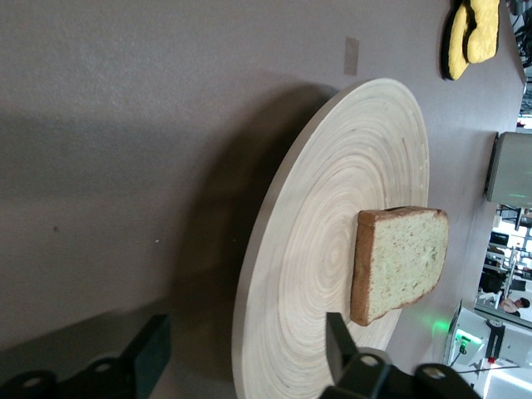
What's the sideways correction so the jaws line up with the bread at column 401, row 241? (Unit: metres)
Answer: right by 0.147 metres
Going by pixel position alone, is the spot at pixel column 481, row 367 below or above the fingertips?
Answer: below
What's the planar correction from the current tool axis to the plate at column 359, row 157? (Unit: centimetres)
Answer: right by 8.7 centimetres, up by 9.1 centimetres
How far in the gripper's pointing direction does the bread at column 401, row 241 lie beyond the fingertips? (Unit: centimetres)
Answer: 16.7 centimetres
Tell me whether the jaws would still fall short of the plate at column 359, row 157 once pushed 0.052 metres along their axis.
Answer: yes
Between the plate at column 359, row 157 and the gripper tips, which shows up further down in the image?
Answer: the gripper tips
